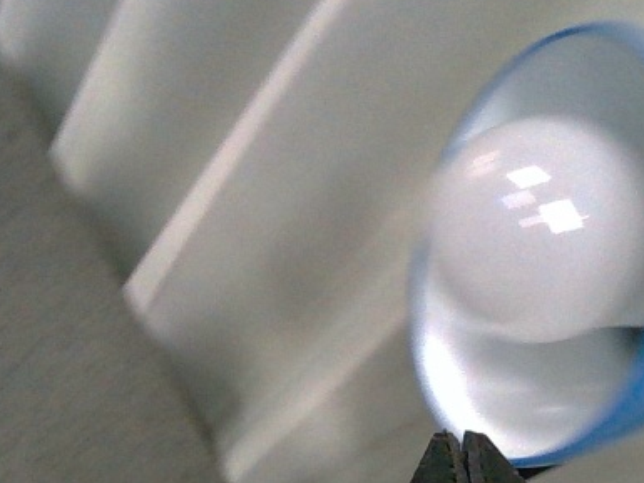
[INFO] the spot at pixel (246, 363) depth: 51.6 cm
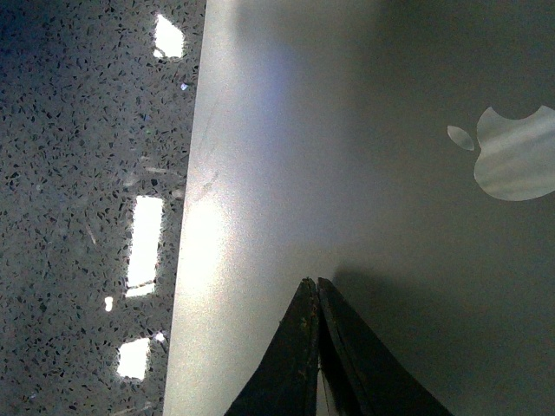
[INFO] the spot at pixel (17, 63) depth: 15.4 cm
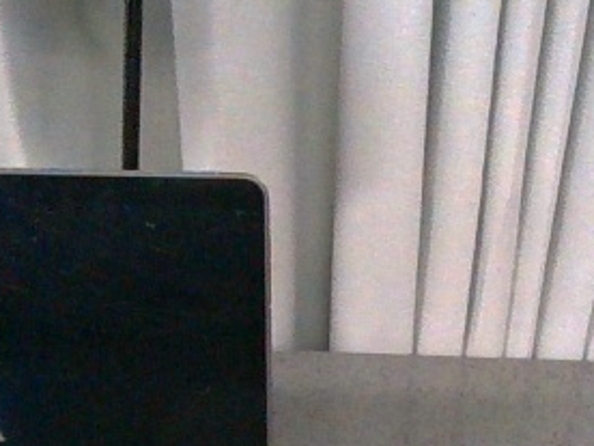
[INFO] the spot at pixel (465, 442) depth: 52.6 cm
